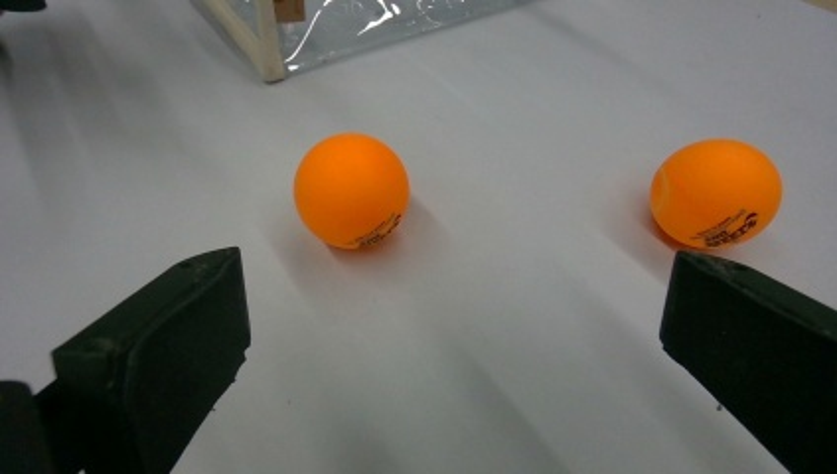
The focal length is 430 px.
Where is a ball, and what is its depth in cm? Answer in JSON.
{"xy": [715, 184], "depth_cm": 14.3}
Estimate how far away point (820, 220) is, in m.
0.178
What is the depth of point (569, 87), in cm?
23.1
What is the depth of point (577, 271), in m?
0.160
